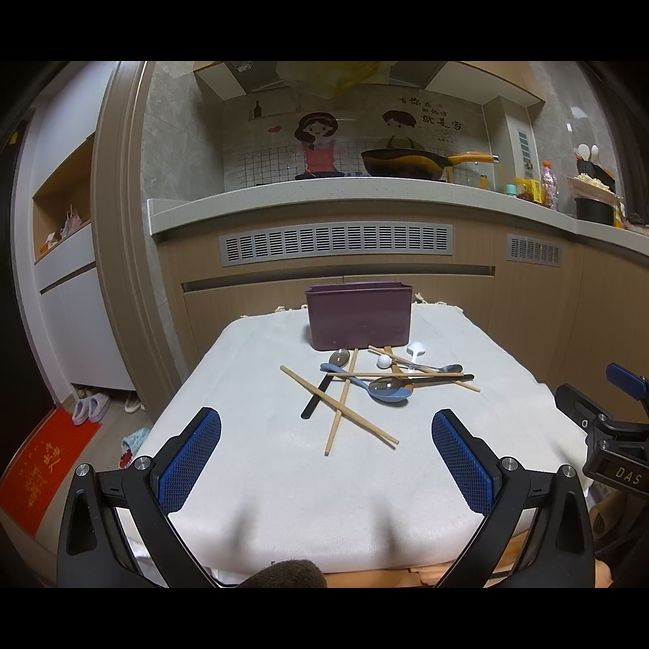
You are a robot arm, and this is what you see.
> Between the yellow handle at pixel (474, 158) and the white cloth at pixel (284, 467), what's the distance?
0.945 meters
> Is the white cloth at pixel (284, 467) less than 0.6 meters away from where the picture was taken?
Yep
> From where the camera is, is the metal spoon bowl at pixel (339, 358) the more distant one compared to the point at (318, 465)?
Yep
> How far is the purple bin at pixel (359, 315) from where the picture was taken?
0.420 meters
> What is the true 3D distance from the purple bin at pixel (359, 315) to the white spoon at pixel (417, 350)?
0.119 meters
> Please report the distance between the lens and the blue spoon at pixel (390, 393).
0.308 meters
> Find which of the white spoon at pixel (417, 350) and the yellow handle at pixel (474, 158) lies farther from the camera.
The yellow handle
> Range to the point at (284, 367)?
0.402 meters
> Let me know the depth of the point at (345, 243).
0.563 meters
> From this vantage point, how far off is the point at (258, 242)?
0.562 meters
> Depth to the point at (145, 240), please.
0.493 meters
